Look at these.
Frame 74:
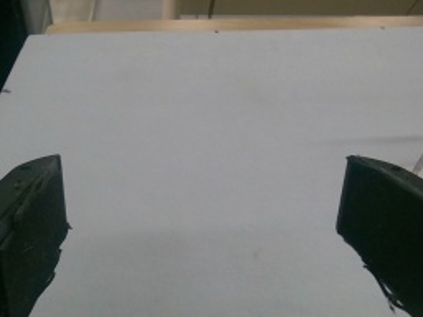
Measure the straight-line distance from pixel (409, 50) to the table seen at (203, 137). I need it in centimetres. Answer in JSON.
{"value_cm": 28.0}

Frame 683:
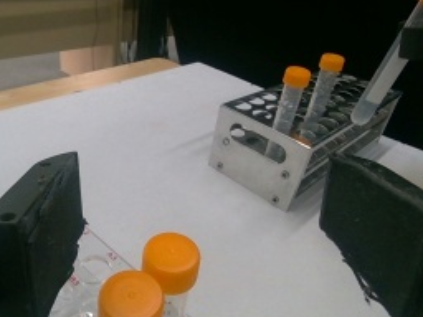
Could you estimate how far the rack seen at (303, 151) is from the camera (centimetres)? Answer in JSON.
{"value_cm": 32.5}

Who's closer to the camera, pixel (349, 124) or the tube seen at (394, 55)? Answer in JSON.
{"value": "tube seen at (394, 55)"}

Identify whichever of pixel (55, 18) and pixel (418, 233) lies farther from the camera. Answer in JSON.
{"value": "pixel (55, 18)"}

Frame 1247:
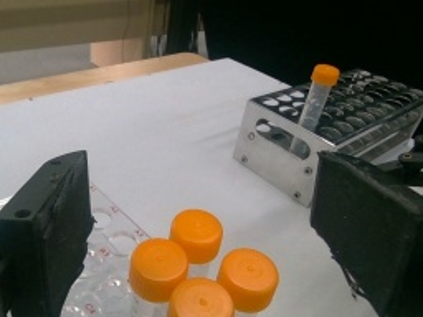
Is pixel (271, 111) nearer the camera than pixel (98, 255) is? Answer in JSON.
{"value": false}

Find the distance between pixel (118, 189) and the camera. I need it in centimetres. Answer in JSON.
{"value_cm": 33.5}

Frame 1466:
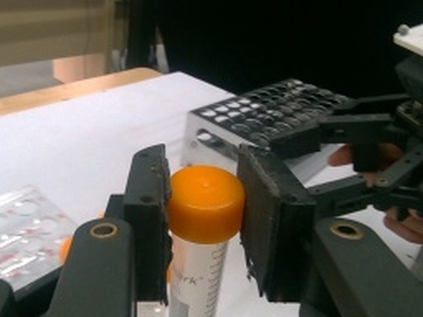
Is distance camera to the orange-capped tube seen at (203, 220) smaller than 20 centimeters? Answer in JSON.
{"value": true}

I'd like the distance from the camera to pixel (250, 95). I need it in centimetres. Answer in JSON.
{"value_cm": 48.6}

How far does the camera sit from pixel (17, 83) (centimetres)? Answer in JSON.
{"value_cm": 216.2}

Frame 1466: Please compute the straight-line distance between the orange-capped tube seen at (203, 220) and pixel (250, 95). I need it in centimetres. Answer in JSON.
{"value_cm": 40.8}

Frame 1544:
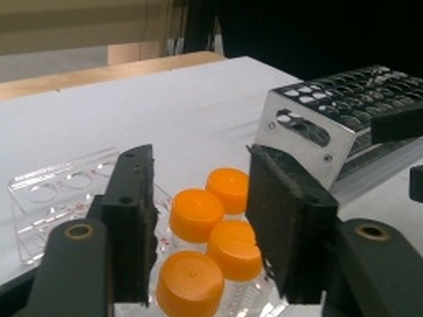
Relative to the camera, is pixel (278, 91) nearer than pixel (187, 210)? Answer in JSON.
{"value": false}

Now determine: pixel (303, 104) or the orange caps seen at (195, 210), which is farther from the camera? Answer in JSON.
{"value": "pixel (303, 104)"}

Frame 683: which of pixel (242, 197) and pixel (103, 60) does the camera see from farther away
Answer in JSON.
{"value": "pixel (103, 60)"}

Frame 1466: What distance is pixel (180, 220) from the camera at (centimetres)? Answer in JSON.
{"value_cm": 9.5}

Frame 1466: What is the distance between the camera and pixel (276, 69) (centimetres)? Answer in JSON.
{"value_cm": 128.5}

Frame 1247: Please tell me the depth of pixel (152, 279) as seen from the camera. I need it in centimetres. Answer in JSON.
{"value_cm": 11.6}

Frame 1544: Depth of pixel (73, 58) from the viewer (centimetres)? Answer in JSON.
{"value_cm": 238.4}

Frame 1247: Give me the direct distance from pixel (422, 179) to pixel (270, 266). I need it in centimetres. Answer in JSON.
{"value_cm": 15.1}

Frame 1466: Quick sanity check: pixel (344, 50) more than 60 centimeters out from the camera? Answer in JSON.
{"value": true}

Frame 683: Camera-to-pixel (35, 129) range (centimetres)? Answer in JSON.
{"value_cm": 40.2}

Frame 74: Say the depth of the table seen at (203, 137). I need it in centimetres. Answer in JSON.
{"value_cm": 24.5}

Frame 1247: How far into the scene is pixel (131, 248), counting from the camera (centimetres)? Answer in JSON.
{"value_cm": 19.3}

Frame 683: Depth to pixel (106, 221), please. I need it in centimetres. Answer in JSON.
{"value_cm": 29.9}

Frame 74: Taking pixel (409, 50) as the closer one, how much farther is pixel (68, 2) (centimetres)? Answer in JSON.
{"value_cm": 227.3}

